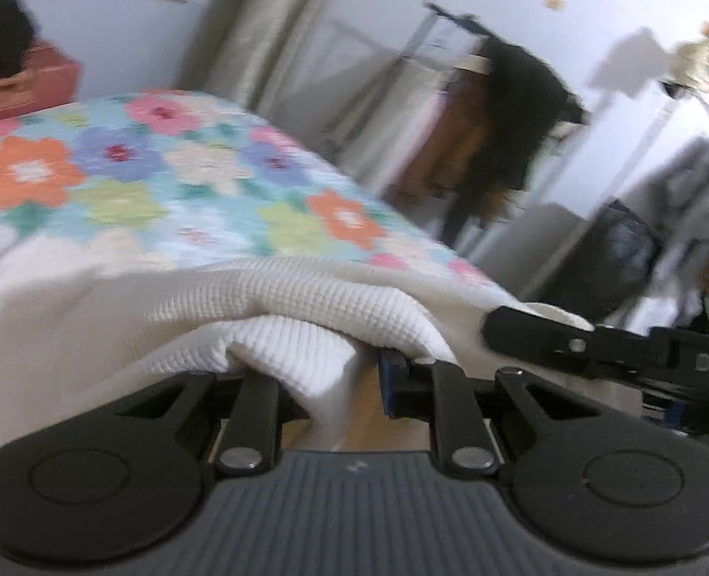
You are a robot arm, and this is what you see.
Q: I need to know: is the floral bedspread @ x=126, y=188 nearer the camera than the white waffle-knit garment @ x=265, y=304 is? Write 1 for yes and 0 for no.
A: 0
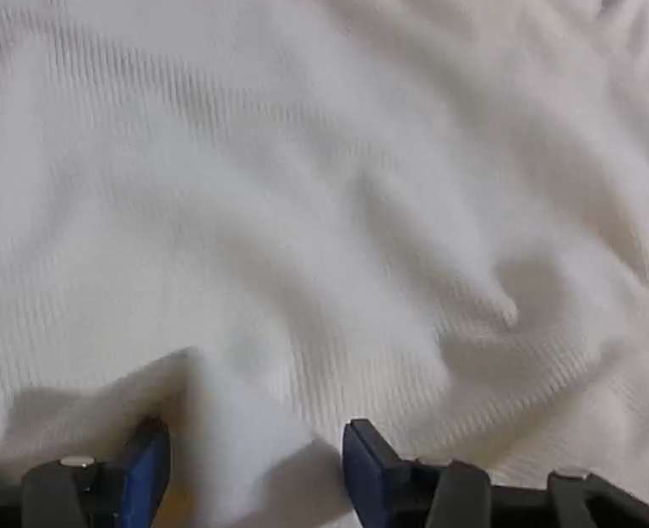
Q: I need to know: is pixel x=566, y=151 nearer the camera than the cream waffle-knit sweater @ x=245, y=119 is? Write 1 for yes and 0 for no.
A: 0
